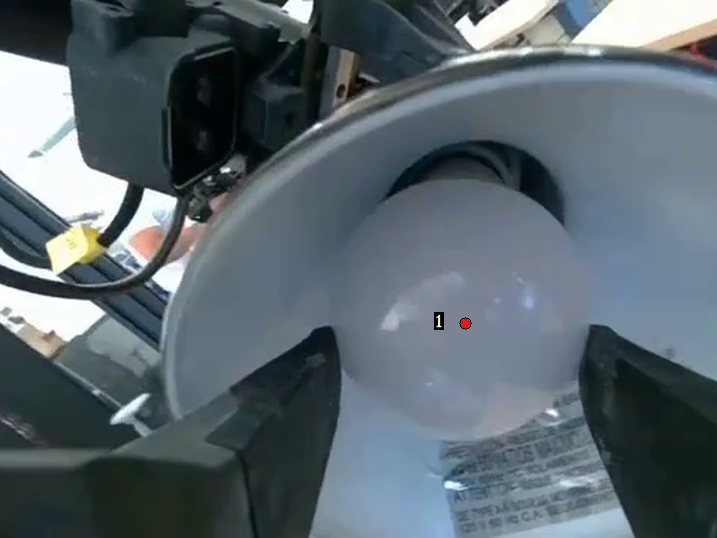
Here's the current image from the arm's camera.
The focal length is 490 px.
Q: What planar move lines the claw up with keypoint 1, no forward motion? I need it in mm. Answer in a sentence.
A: The planar move that aligns the end effector with keypoint 1 is 2 mm to the left and 12 mm up.
